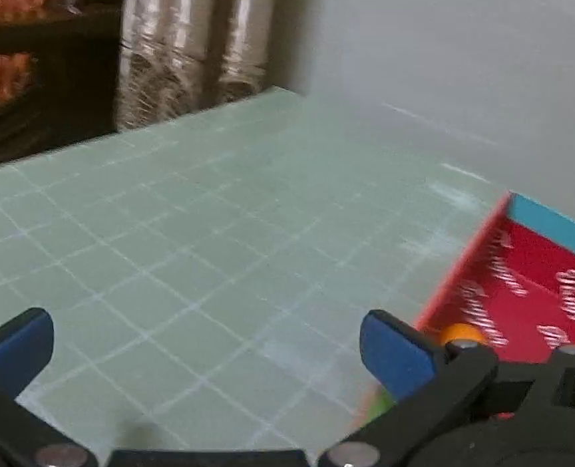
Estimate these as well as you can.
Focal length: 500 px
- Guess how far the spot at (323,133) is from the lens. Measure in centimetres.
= 51.7
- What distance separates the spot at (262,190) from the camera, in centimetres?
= 37.5
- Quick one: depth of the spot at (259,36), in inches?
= 23.6
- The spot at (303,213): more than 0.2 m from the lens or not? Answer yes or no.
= yes
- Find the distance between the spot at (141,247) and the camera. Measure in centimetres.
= 28.2
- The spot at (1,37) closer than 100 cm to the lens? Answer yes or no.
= yes
